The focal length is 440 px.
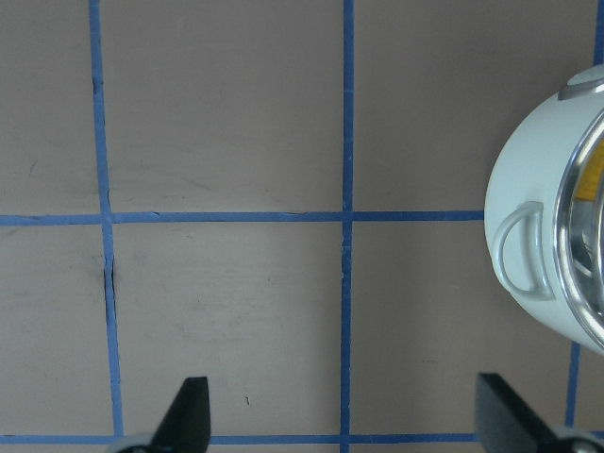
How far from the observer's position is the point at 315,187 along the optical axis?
43.1 cm

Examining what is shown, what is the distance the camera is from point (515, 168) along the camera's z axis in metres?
0.36

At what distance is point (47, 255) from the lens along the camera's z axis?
43.8 centimetres

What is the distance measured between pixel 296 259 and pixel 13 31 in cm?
34.6

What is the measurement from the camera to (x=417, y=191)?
16.99 inches

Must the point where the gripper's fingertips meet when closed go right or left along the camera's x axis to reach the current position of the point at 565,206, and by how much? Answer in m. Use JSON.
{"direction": "right", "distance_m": 0.168}

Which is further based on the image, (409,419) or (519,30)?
(409,419)

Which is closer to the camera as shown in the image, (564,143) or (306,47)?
(564,143)

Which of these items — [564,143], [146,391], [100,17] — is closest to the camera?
[564,143]

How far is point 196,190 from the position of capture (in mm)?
430

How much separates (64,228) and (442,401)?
1.395 feet

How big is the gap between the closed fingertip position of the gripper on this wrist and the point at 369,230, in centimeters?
28.6

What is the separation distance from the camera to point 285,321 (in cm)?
44.7

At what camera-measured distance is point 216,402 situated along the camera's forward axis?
458 mm

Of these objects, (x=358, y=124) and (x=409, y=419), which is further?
(x=409, y=419)

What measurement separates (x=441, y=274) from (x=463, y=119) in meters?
0.15

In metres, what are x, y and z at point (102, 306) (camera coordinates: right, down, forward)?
(-0.208, 0.082, 0.444)

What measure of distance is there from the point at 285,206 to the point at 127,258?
16.7cm

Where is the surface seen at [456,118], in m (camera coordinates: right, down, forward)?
(0.146, -0.104, 0.423)

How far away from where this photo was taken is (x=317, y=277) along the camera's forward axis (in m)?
0.44

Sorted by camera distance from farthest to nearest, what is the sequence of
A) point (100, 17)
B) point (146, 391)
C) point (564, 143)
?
point (146, 391), point (100, 17), point (564, 143)

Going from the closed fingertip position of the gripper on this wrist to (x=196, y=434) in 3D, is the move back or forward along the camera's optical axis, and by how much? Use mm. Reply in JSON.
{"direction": "back", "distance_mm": 31}

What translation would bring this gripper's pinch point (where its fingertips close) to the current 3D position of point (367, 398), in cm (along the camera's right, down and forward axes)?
(5.3, 12.3, 29.7)

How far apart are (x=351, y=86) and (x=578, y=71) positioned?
0.719 ft

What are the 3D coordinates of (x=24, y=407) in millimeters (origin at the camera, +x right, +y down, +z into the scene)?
(-297, 192, 457)

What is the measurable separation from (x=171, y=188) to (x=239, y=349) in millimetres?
178

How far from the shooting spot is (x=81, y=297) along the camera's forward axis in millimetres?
443
